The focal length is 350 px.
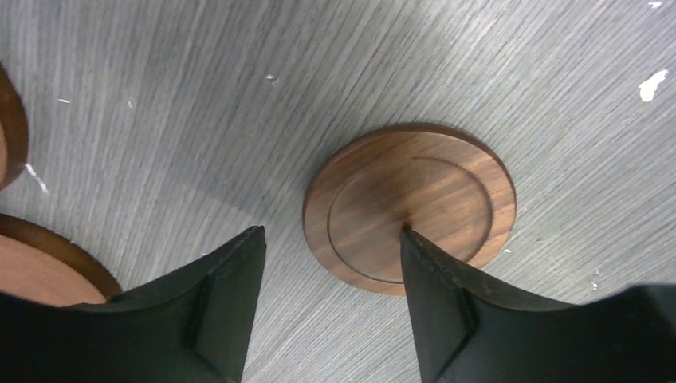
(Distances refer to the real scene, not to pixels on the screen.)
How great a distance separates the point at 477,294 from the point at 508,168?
0.261 feet

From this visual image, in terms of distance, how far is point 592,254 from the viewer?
0.162 metres

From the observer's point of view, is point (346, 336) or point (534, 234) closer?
point (534, 234)

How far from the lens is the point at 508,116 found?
125 mm

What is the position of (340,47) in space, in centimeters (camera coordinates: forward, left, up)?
(11.3, -0.1, 4.8)

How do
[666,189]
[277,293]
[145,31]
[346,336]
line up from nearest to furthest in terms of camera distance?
1. [145,31]
2. [666,189]
3. [277,293]
4. [346,336]

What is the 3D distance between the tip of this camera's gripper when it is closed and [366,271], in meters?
0.031

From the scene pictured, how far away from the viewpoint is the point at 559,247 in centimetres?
16.1

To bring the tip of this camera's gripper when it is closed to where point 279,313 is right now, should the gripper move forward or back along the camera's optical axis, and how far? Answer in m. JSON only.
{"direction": "forward", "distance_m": 0.046}

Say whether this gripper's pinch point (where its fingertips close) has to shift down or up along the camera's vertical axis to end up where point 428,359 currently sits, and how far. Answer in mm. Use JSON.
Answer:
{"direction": "down", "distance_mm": 34}

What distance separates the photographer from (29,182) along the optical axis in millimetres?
149

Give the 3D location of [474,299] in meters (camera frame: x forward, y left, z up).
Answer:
(0.072, -0.029, -0.022)

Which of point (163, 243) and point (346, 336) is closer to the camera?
point (163, 243)

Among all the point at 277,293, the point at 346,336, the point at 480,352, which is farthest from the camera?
the point at 346,336

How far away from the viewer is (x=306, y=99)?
0.407ft

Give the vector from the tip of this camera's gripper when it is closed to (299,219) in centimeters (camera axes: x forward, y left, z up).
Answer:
(0.6, 1.5, 0.6)

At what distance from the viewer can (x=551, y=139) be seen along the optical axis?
0.425 feet

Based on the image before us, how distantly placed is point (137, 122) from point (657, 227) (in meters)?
0.225

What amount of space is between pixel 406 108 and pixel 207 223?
102 millimetres

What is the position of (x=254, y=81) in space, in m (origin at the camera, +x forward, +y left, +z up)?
(0.121, 0.029, 0.039)

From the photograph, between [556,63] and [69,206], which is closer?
[556,63]

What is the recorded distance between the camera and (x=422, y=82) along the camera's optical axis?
0.119m

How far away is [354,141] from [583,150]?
0.089 metres

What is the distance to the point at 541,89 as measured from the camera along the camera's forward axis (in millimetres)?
119

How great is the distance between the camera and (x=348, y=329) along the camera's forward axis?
0.664ft

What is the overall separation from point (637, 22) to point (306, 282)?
16.6 cm

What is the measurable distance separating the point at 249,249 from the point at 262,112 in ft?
0.165
